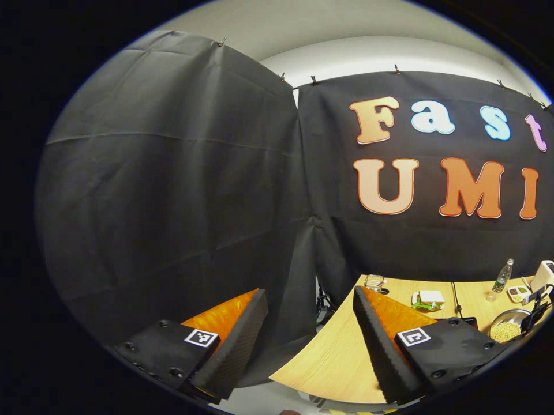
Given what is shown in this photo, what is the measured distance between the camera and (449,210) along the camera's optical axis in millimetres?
537

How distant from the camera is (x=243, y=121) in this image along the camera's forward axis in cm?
61.7

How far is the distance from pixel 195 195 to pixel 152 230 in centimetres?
16.6

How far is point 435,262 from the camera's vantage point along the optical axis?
58.9cm

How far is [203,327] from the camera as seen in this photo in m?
0.08

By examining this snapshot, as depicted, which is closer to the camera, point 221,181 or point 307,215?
point 221,181

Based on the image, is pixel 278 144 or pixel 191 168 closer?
pixel 191 168

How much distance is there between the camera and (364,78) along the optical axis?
2.274 feet

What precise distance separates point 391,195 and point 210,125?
79.7 centimetres

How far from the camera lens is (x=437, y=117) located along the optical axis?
0.51 m

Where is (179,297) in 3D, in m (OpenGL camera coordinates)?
(-0.298, -0.291, -0.427)

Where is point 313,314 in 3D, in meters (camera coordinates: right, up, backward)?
(0.181, -0.698, -0.873)

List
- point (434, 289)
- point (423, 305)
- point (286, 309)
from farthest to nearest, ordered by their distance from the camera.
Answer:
point (286, 309) > point (434, 289) > point (423, 305)

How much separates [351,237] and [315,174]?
0.42 metres

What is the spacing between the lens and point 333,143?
874 mm

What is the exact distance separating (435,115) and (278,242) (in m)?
1.00

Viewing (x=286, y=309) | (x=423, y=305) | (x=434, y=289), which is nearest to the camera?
(x=423, y=305)

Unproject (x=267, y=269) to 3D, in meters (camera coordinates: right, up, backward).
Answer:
(-0.044, -0.274, -0.686)

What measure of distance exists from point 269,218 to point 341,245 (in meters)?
0.50

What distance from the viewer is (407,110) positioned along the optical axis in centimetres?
59.9

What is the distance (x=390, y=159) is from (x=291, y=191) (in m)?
0.49

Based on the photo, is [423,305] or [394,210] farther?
[394,210]

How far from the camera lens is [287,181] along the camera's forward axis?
2.661 ft
